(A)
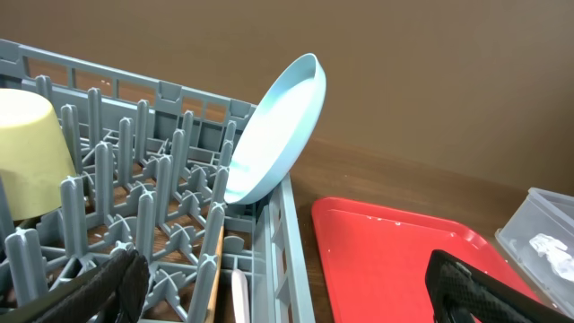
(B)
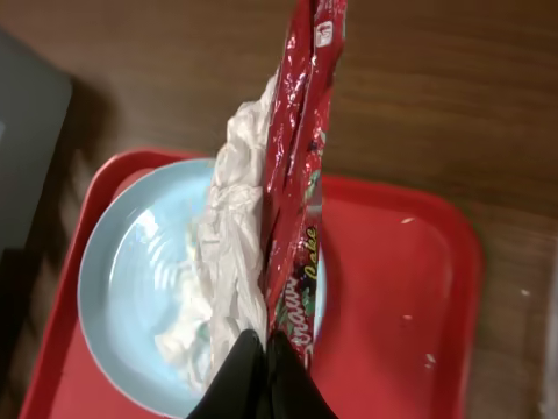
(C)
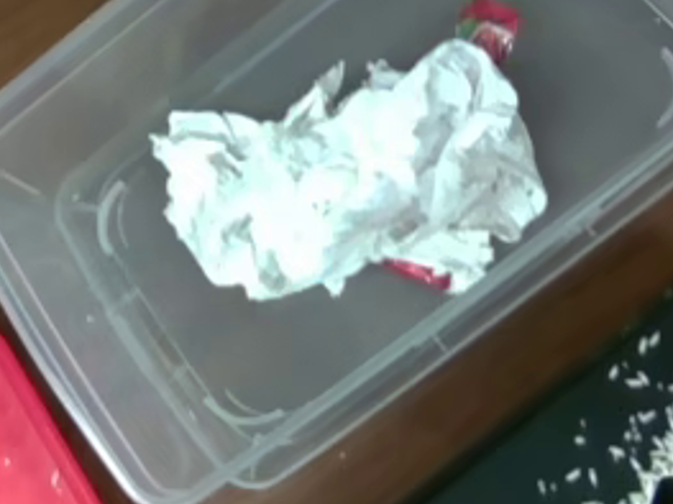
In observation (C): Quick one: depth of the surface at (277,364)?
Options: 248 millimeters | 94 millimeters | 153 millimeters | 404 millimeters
404 millimeters
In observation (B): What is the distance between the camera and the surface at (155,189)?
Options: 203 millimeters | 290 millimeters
290 millimeters
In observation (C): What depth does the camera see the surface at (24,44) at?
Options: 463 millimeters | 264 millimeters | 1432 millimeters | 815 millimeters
463 millimeters
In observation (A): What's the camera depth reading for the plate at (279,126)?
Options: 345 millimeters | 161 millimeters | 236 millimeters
345 millimeters
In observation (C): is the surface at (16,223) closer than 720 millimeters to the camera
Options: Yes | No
Yes
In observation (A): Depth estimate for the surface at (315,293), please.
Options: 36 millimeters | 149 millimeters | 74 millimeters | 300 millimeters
300 millimeters
